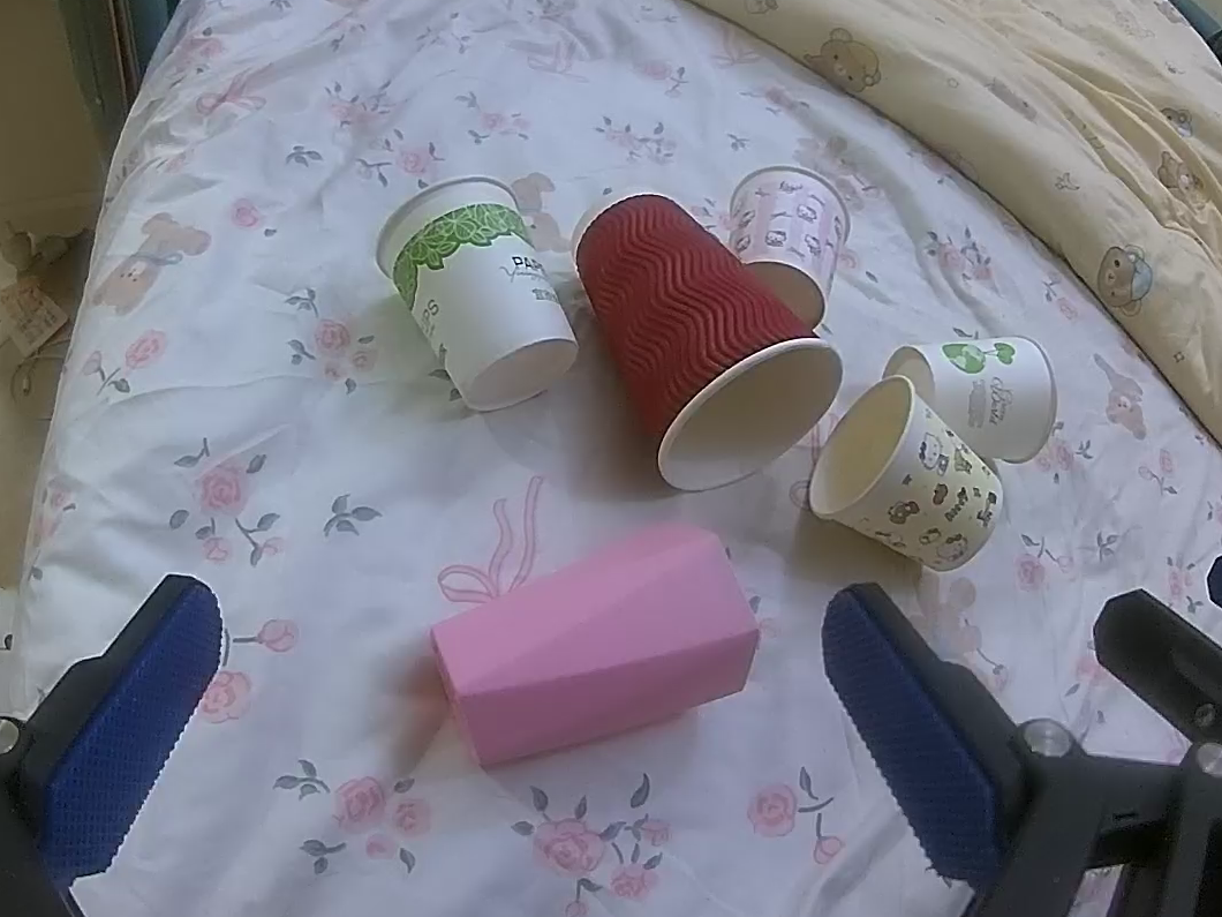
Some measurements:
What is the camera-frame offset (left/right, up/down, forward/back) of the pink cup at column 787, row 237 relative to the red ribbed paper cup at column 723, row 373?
Right: 5.7 cm, up: 6.7 cm and forward: 7.6 cm.
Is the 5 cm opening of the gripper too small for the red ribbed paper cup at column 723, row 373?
Yes.
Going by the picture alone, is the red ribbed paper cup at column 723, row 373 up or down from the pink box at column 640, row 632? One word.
Up.
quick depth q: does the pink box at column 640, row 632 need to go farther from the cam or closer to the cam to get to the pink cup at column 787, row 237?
Farther.
